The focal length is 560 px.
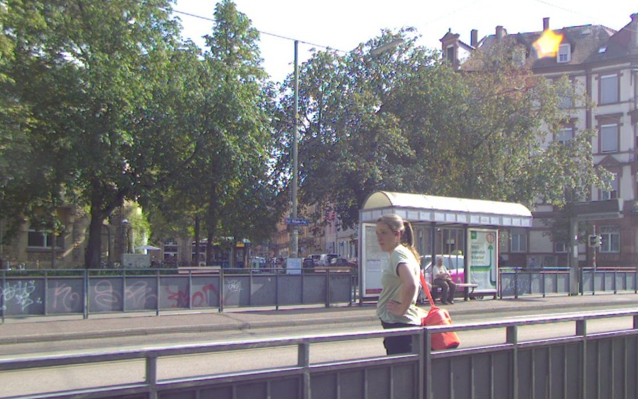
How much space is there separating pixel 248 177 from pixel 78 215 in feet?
59.8

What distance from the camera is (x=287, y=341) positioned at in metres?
9.16

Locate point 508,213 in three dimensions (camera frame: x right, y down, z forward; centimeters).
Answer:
(539, 39, 1595)

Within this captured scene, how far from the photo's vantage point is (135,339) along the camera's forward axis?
29.9 feet

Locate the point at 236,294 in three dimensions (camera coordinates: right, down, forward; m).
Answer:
(-1.90, 2.09, 12.75)

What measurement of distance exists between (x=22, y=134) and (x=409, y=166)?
15038 mm

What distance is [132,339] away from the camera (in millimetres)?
9194

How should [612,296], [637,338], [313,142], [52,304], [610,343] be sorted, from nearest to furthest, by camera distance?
[610,343] → [637,338] → [52,304] → [612,296] → [313,142]

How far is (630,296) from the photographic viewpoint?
18.4m

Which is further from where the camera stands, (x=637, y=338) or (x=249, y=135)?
(x=249, y=135)

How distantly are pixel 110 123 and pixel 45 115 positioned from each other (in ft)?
12.6

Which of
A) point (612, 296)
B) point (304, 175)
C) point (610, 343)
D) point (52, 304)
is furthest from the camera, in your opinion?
point (304, 175)

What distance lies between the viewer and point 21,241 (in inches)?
1401

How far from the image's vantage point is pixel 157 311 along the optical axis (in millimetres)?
11845

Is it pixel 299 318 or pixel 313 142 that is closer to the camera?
pixel 299 318

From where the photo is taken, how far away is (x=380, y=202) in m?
15.0

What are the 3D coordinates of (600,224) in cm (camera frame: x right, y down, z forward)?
(2147, 185, 4278)

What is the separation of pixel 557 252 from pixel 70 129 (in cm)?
3709

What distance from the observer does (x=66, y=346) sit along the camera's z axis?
8471 mm

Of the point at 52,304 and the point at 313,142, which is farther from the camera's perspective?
the point at 313,142

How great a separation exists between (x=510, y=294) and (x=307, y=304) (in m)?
7.64

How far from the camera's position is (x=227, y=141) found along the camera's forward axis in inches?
853

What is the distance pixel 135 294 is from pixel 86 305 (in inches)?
38.7
